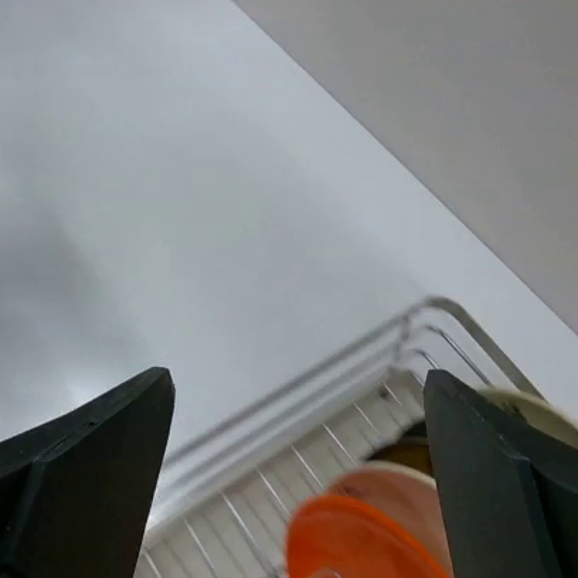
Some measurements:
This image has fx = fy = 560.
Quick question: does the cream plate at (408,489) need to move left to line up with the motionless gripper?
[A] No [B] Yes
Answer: B
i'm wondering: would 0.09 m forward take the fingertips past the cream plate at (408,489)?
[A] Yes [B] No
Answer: A
